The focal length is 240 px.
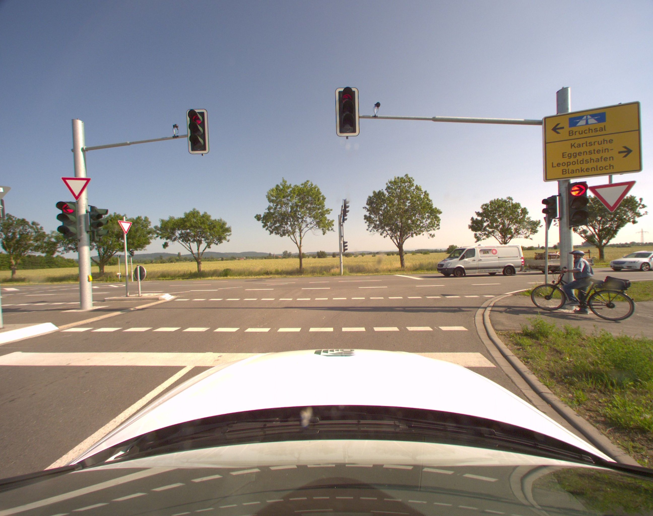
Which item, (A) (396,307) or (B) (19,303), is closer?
(A) (396,307)

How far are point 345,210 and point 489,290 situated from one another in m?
11.4

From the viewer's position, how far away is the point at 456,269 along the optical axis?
1770cm

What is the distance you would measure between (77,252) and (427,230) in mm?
50852

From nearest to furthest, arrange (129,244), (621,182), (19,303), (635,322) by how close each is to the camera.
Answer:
(635,322)
(621,182)
(19,303)
(129,244)

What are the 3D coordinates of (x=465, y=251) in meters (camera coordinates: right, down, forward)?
(9.80, -0.36, 17.78)

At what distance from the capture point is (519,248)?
58.3 feet

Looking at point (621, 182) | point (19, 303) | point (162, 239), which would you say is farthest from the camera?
point (162, 239)

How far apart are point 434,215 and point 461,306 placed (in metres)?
29.5

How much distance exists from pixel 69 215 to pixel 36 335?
14.2 ft

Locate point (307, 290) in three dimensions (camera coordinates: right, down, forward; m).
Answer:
(-1.18, 1.66, 12.12)

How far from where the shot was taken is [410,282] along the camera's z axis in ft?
48.1

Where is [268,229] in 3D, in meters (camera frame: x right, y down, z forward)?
(-9.03, -3.77, 35.20)

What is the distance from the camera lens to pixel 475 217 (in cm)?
3465

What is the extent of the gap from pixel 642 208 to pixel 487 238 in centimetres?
1836

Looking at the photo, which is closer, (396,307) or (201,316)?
(201,316)

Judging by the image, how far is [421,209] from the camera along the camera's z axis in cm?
2966

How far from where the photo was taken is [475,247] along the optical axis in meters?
17.8

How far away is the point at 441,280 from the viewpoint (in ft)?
51.6

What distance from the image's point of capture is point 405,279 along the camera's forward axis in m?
17.0

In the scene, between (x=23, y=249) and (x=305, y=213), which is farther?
(x=23, y=249)

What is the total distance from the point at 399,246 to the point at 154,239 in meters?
37.9

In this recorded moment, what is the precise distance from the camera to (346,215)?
72.9 feet
